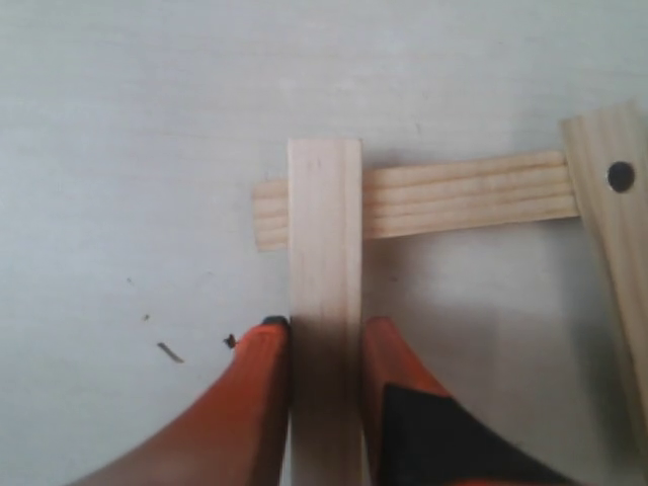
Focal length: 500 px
Query: Could you tell me how far apart pixel [340, 127] and pixel [437, 469] really are?
A) 4 in
B) 6 in
Result: A) 4 in
Query: Could you tell me how far apart pixel [208, 456] and pixel [219, 193] really are?
A) 5 in
B) 4 in
Result: B) 4 in
Query: Could you tell me how far apart pixel [429, 463] and pixel [497, 150] really are?
A) 2 in
B) 8 in
C) 4 in
D) 1 in
Result: C) 4 in
Query: Please tell me the depth of pixel [497, 150] as seen from the camera.
A) 6 in
B) 3 in
Result: A) 6 in
